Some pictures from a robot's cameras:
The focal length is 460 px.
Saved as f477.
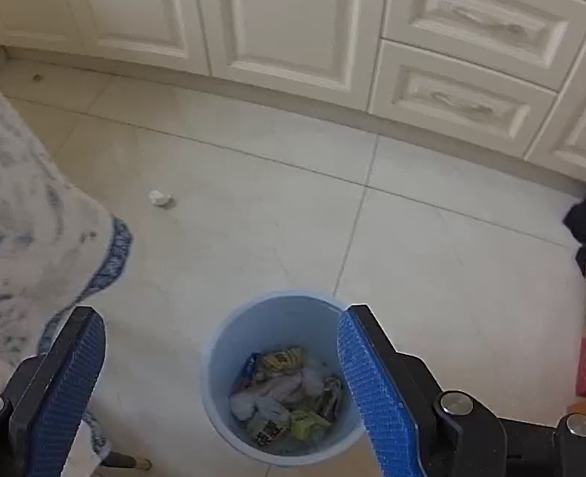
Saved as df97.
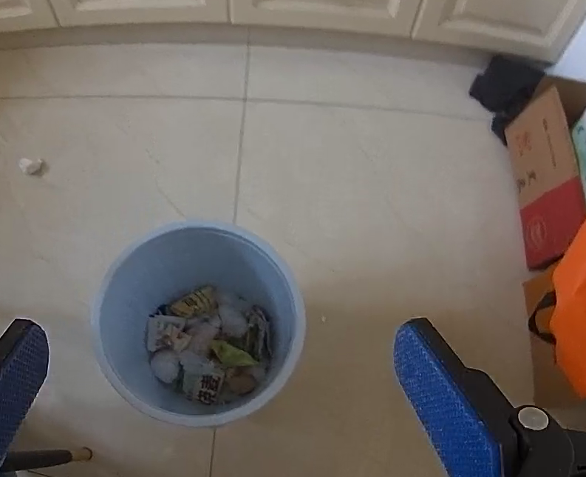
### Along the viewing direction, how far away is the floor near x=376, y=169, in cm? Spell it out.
eighty-eight centimetres

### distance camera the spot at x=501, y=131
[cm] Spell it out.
ninety-three centimetres

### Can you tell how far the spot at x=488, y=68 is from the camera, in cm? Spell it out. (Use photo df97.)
ninety-six centimetres

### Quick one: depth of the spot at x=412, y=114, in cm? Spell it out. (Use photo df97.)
ninety-four centimetres

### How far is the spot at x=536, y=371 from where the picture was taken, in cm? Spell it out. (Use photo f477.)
eighty-four centimetres

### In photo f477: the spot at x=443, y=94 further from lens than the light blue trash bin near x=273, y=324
yep

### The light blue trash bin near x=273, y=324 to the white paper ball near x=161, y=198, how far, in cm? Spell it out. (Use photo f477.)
forty-four centimetres

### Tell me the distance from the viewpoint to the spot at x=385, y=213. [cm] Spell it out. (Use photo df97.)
eighty-five centimetres

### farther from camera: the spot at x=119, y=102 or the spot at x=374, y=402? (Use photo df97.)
the spot at x=119, y=102

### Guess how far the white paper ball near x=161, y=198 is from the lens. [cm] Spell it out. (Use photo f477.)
ninety-eight centimetres

